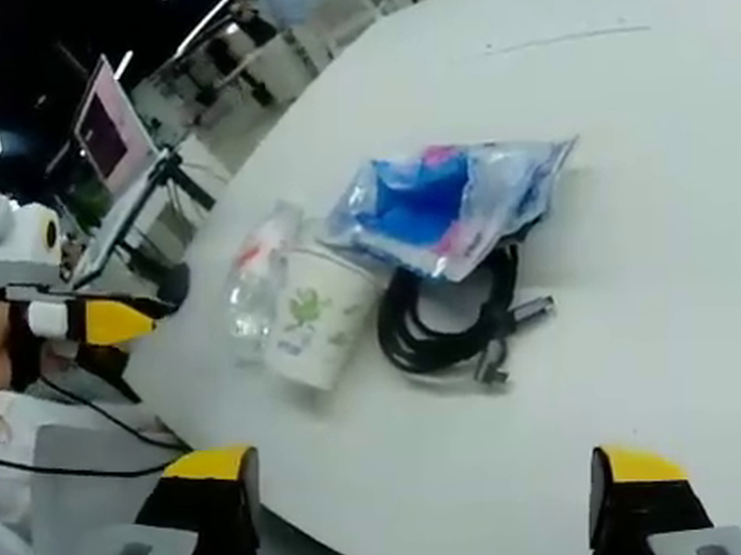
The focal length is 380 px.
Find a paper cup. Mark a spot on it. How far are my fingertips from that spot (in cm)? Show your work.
Where the fingertips would meet: pixel (448, 436), depth ≈ 12.8 cm
Paper cup: pixel (329, 296), depth ≈ 23.5 cm
Ahead = object depth - fingertip depth = 23.5 - 12.8 = 10.7 cm
Right of the fingertips ≈ -6.6 cm
Down from the fingertips ≈ -4.6 cm
Total distance = √(ahead² + right² + down²) = √(10.7² + (-6.6)² + (-4.6)²) = 13.4 cm
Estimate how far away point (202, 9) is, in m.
3.27
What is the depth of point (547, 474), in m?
0.16
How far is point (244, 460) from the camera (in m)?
0.09
